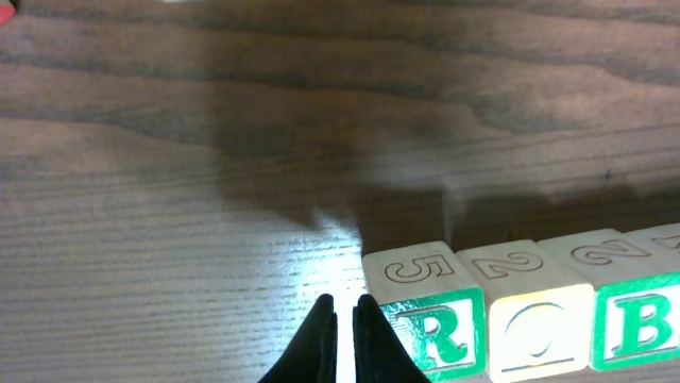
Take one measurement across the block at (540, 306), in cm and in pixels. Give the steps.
Real span ≈ 3.0 cm
Endpoints: (488, 317), (593, 295)
Apparent span = √((593 - 488)² + (317 - 295)²) = 107 px
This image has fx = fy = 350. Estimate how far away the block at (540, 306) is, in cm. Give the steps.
Depth = focal length × real span / apparent span = 350 × 3.0 / 107 = 9.8 cm
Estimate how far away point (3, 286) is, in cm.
11.5
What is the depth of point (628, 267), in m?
0.100
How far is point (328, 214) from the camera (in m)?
0.115
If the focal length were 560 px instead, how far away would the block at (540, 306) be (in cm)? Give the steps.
Depth = focal length × real span / apparent span = 560 × 3.0 / 107 = 15.7 cm
